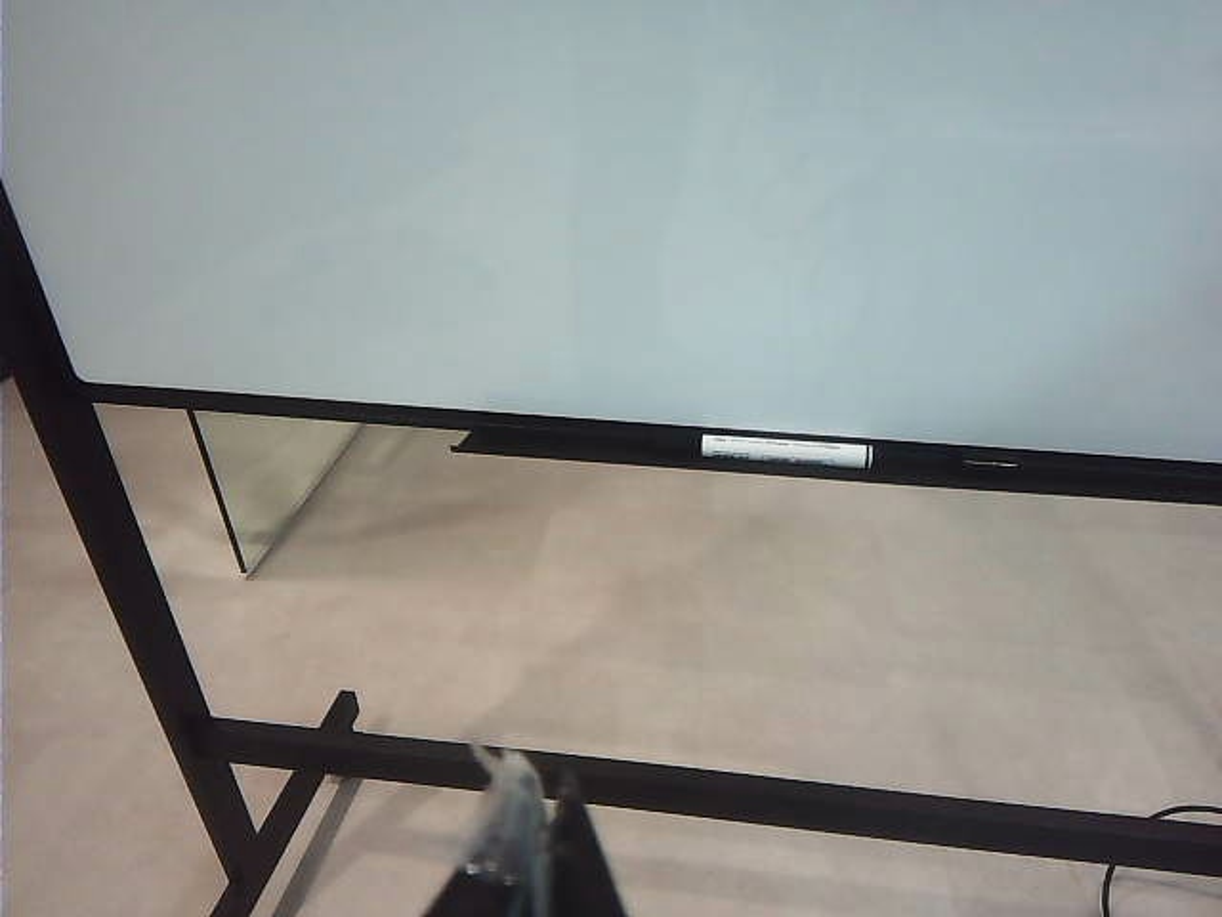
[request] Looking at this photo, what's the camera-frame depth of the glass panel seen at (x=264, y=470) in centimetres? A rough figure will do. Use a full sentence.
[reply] The distance between the lens and the glass panel seen at (x=264, y=470) is 169 cm.
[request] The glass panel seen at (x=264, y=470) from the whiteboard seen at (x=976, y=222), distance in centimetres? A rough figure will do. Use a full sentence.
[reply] The distance of the glass panel seen at (x=264, y=470) from the whiteboard seen at (x=976, y=222) is about 151 cm.
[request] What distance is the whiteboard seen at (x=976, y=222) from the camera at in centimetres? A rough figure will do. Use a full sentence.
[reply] The camera depth at the whiteboard seen at (x=976, y=222) is 48 cm.
